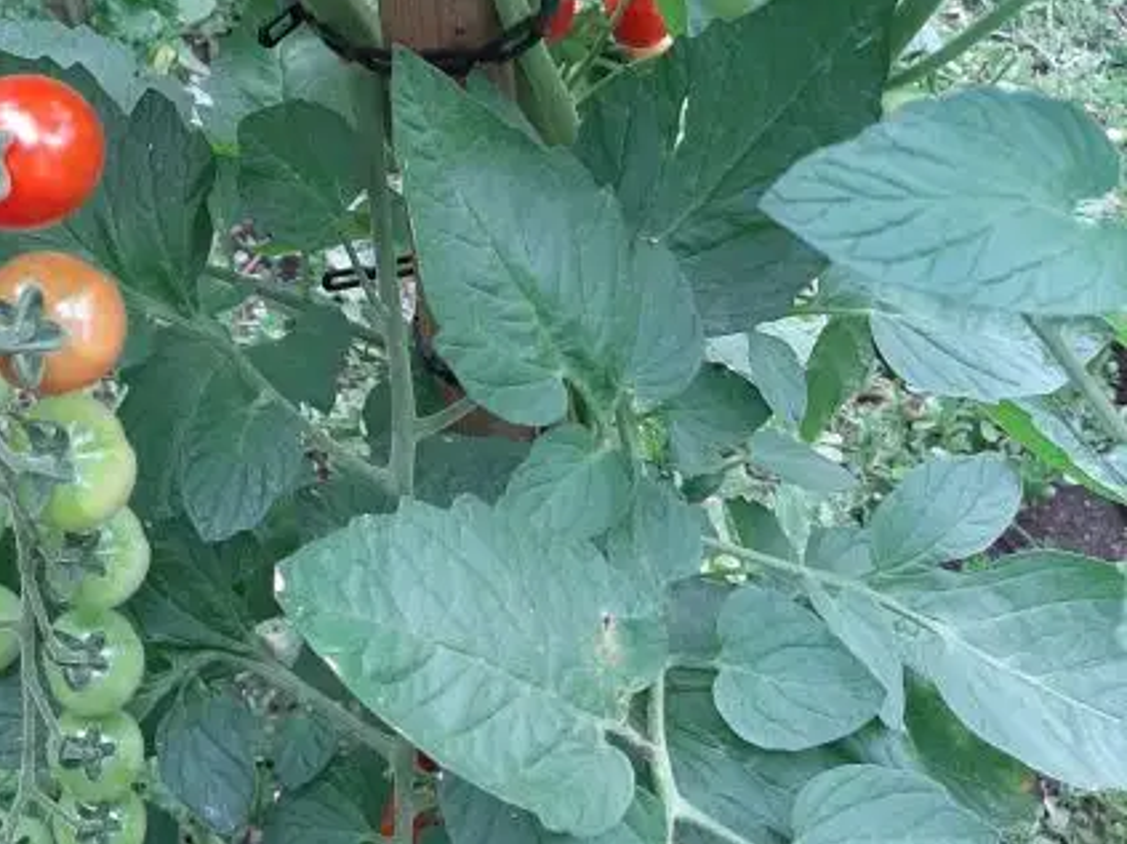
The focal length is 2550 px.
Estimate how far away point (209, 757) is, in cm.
57.0
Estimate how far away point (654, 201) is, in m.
0.532
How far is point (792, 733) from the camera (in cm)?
49.4
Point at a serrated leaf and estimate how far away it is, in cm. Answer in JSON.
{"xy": [483, 650], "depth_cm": 47.0}
